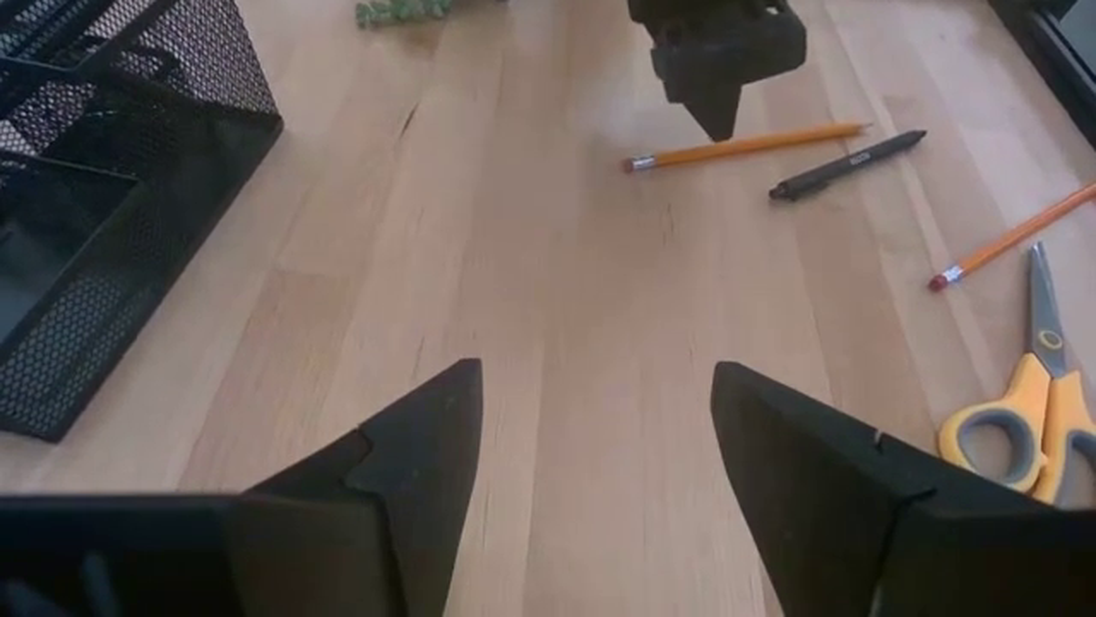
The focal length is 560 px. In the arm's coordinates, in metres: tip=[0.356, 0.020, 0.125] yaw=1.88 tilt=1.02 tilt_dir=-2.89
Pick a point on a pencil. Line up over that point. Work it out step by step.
Pencil: pixel (1024, 230)
Going straight down, the gripper lands at: (545, 568)
Error right in the picture ≈ 0.292 m
Error up in the picture ≈ 0.193 m
Picture right, in the arm's axes = (cos(yaw), sin(yaw)) = (cos(1.88), sin(1.88)) = (-0.304, 0.953)
Picture up, in the arm's axes = (-sin(yaw), cos(yaw)) = (-0.953, -0.304)
Move = error right × picture right + error up × picture up = 0.292 × (-0.304, 0.953) + 0.193 × (-0.953, -0.304) = (-0.273, 0.220) m
Target = tip + move = (0.356, 0.020) + (-0.273, 0.220) = (0.083, 0.240) m
Distance to move = √((-0.273)² + 0.220²) = 0.351 m
Lined up before moving (within 0.02 m)? 0.351 ≥ 0.02, so no
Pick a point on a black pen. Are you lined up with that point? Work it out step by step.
Black pen: pixel (812, 180)
Going straight down, the gripper lands at: (545, 568)
Error right in the picture ≈ 0.161 m
Error up in the picture ≈ 0.219 m
Picture right, in the arm's axes = (cos(yaw), sin(yaw)) = (cos(1.88), sin(1.88)) = (-0.304, 0.953)
Picture up, in the arm's axes = (-sin(yaw), cos(yaw)) = (-0.953, -0.304)
Move = error right × picture right + error up × picture up = 0.161 × (-0.304, 0.953) + 0.219 × (-0.953, -0.304) = (-0.258, 0.087) m
Target = tip + move = (0.356, 0.020) + (-0.258, 0.087) = (0.098, 0.107) m
Distance to move = √((-0.258)² + 0.087²) = 0.272 m
Lined up (within 0.02 m)? 0.272 ≥ 0.02, so no
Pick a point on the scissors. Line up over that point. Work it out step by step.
Scissors: pixel (1040, 412)
Going straight down, the gripper lands at: (545, 568)
Error right in the picture ≈ 0.233 m
Error up in the picture ≈ 0.069 m
Picture right, in the arm's axes = (cos(yaw), sin(yaw)) = (cos(1.88), sin(1.88)) = (-0.304, 0.953)
Picture up, in the arm's axes = (-sin(yaw), cos(yaw)) = (-0.953, -0.304)
Move = error right × picture right + error up × picture up = 0.233 × (-0.304, 0.953) + 0.069 × (-0.953, -0.304) = (-0.137, 0.201) m
Target = tip + move = (0.356, 0.020) + (-0.137, 0.201) = (0.219, 0.221) m
Distance to move = √((-0.137)² + 0.201²) = 0.243 m
Lined up before moving (within 0.02 m)? 0.243 ≥ 0.02, so no
